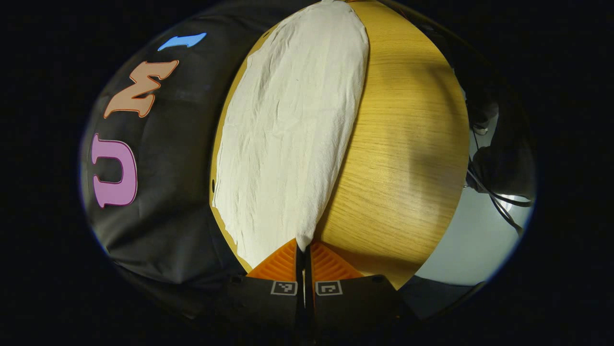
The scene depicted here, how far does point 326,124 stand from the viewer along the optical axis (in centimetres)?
11.5

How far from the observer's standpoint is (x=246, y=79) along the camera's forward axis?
1.029 feet

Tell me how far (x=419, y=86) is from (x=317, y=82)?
0.099 metres

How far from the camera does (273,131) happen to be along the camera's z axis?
0.179 meters

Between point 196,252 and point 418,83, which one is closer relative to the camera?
point 418,83

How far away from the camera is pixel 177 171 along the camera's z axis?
460 millimetres

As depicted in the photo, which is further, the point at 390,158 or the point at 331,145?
the point at 331,145

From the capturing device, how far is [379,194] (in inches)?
3.58

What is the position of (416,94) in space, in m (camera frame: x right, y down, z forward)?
(0.070, -0.059, 0.066)

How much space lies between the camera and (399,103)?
3.00 inches

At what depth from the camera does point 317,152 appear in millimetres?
121

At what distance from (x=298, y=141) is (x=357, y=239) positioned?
0.362 ft

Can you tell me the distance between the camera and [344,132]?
0.106 meters

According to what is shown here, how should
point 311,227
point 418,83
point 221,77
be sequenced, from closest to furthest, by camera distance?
point 418,83 < point 311,227 < point 221,77

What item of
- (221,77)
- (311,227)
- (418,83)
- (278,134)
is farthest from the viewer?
(221,77)

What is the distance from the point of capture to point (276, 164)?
6.72 inches

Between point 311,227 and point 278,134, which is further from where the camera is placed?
point 278,134

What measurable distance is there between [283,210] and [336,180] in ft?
0.244

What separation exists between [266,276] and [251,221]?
0.158 meters

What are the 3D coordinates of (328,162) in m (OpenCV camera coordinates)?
(0.017, -0.012, 0.114)

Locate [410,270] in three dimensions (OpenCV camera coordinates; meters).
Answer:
(0.071, 0.073, 0.067)

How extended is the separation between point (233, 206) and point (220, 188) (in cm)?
14.9

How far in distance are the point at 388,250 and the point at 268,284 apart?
0.260ft
